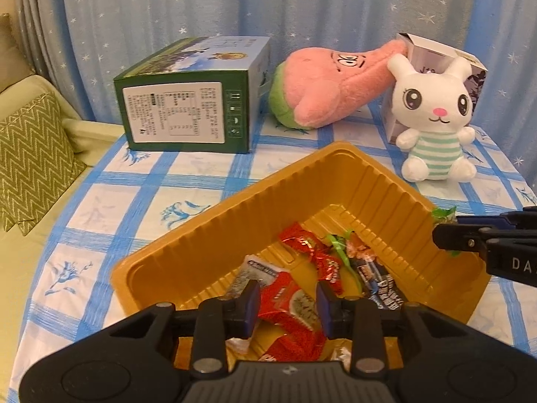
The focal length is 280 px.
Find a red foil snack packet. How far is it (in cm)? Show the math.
Location: (299, 239)
Opposite edges: (288, 226), (341, 281)
Span in pixels = sqrt((341 - 288)^2 + (281 - 226)^2) = 76 px
Physical span ≈ 7.6 cm
Depth = focal length * physical span / span in pixels = 280 * 7.6 / 76 = 28.0 cm
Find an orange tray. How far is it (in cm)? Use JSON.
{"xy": [336, 189], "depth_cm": 31.4}
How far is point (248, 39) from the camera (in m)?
0.456
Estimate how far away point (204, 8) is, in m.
0.520
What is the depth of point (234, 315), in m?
0.093
